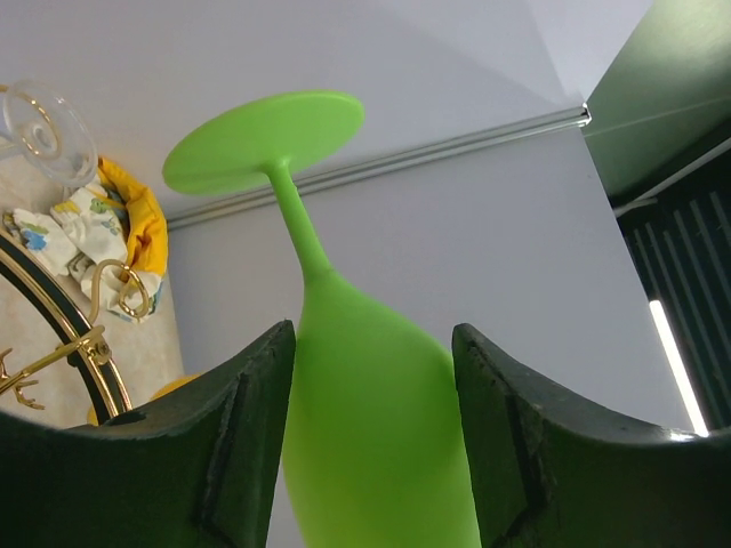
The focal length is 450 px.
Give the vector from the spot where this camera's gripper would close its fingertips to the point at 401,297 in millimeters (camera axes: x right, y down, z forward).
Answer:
(62, 29, 787)

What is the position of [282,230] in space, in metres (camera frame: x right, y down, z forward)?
(-0.195, -0.098, 0.982)

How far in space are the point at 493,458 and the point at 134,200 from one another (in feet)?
2.501

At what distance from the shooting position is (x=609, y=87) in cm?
124.8

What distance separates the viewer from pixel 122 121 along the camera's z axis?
65.1cm

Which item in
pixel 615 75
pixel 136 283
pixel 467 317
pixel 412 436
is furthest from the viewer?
pixel 615 75

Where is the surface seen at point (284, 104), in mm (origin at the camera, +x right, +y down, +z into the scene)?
(-30, -60, 156)

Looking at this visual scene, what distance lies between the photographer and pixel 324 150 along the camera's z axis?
0.613ft

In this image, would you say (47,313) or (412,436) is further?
(47,313)

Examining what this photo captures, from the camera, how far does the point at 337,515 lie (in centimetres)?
12.8

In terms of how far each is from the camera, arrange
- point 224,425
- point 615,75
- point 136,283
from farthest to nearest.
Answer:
1. point 615,75
2. point 136,283
3. point 224,425

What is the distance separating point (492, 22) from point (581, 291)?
54.7 centimetres

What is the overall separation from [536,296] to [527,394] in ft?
2.903

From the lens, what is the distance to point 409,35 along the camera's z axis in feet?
2.046

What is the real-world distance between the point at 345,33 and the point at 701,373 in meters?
3.137

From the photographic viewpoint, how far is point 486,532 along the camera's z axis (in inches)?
4.09

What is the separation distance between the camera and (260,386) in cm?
10.5

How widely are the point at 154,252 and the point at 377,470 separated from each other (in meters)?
0.668

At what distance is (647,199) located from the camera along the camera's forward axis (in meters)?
2.698

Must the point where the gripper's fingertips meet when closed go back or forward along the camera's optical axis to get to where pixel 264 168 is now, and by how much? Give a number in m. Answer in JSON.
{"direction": "forward", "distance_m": 0.029}

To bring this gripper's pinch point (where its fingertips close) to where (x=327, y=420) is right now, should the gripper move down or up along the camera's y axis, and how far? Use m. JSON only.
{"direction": "down", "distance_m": 0.023}

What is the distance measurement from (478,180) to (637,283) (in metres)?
0.390

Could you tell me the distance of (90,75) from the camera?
0.553m

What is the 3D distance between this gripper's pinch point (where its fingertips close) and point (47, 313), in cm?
16.7

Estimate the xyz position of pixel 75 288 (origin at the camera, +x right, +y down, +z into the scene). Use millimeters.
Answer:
(-423, 20, 632)

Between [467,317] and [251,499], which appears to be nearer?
[251,499]

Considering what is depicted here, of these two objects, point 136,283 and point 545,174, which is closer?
point 136,283
